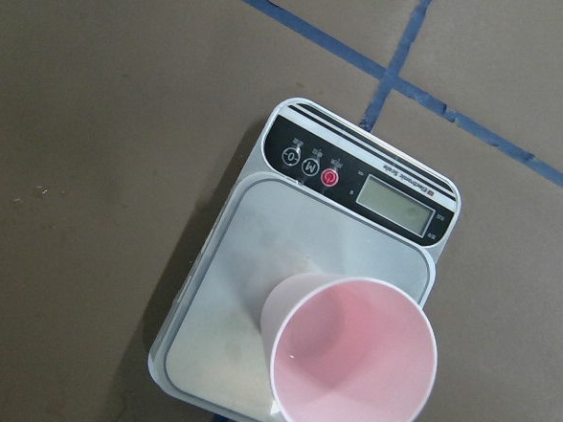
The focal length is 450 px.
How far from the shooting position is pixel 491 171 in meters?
0.341

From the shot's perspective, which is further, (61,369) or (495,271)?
(495,271)

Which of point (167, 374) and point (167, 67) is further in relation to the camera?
point (167, 67)

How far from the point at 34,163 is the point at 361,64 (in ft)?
0.747

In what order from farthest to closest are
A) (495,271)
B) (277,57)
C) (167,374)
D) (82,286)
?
(495,271) > (277,57) > (82,286) > (167,374)

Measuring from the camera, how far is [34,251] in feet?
0.908

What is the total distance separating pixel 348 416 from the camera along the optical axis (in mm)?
227

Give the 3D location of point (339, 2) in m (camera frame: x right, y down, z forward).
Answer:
(0.041, -0.147, 0.313)

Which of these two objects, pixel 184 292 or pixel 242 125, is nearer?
pixel 184 292

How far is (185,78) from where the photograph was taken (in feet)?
0.961

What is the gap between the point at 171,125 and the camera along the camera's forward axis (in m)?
0.292

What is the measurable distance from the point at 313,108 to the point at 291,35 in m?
0.058

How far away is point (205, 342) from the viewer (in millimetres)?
268

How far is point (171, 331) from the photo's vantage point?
264 millimetres

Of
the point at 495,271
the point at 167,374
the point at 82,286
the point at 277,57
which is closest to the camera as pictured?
the point at 167,374

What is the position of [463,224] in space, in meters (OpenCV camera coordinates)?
(0.137, 0.010, 0.338)

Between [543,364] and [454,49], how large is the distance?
10.05 inches

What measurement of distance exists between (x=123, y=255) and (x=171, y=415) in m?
0.112

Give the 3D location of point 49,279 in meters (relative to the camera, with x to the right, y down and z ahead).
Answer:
(-0.147, 0.044, 0.279)

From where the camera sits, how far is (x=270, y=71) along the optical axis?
0.304m

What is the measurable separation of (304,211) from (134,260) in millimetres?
116

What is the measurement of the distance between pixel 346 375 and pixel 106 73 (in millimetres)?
237

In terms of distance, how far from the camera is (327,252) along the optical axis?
28.1 centimetres
